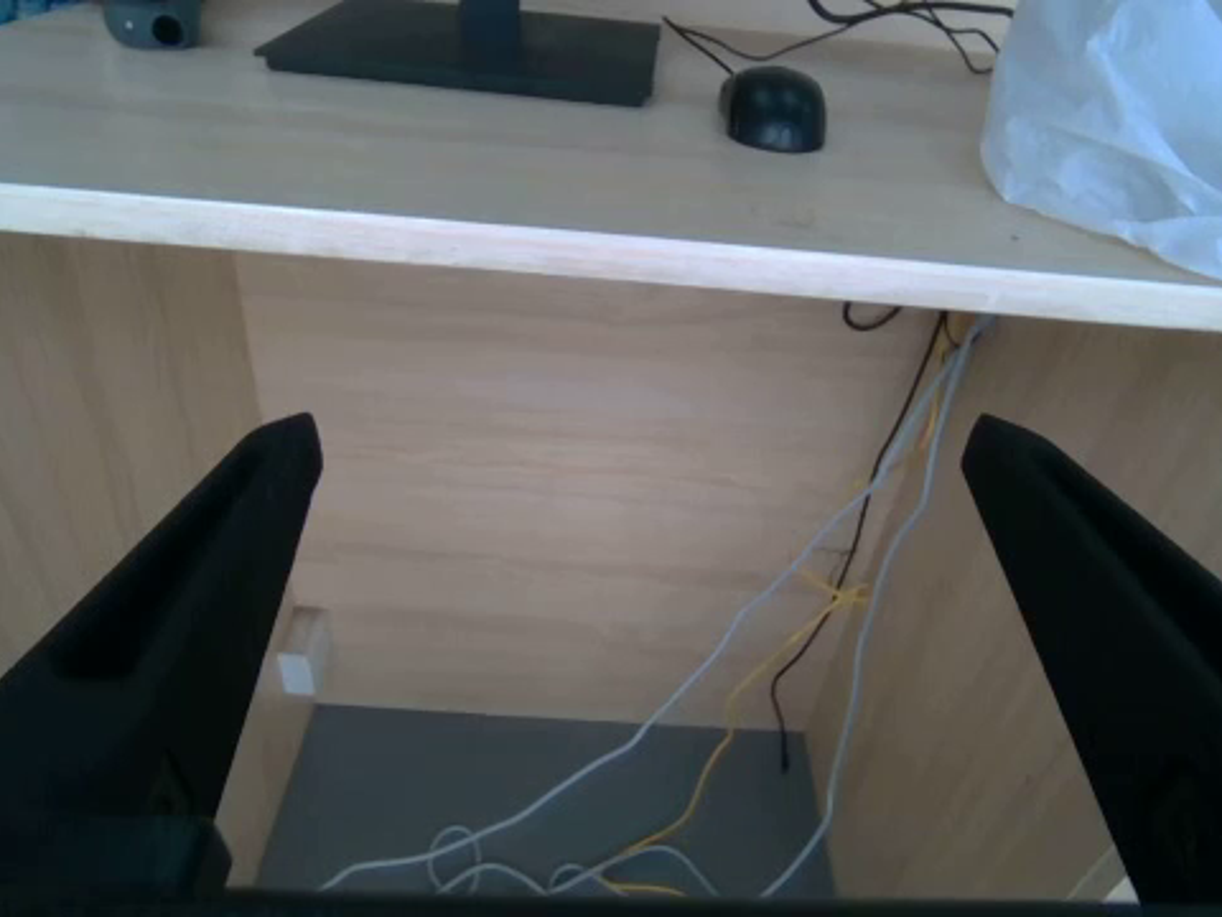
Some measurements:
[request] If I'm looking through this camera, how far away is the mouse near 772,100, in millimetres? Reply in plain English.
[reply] The range from the camera to the mouse near 772,100 is 412 mm.
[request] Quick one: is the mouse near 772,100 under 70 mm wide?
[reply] Yes
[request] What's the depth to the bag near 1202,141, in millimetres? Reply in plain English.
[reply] The distance from the camera to the bag near 1202,141 comes out to 314 mm.
